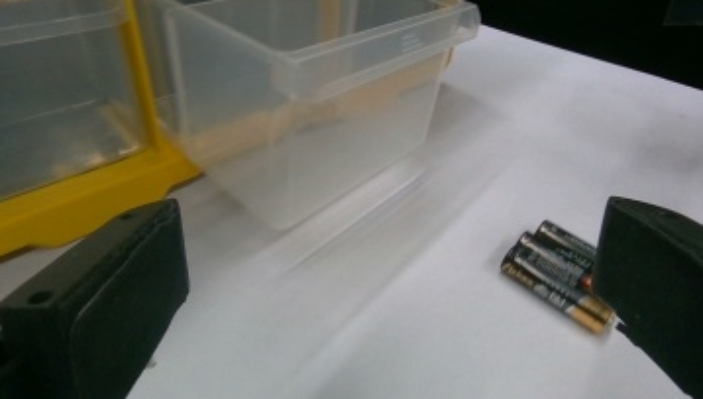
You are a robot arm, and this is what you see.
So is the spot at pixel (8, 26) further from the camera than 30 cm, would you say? no
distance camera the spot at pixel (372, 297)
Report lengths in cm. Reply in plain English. The range from the camera to the spot at pixel (372, 297) is 18.9 cm.
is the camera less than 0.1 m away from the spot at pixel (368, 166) no
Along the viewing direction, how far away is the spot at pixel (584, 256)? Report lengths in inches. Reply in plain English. From the viewpoint of this photo, the spot at pixel (584, 256) is 8.1 in away.
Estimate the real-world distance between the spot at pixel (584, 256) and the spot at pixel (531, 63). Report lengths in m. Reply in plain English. As the crow flies, the spot at pixel (584, 256) to the spot at pixel (531, 63) is 0.283 m.
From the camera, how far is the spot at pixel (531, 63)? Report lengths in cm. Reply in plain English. The depth of the spot at pixel (531, 63) is 42.5 cm.
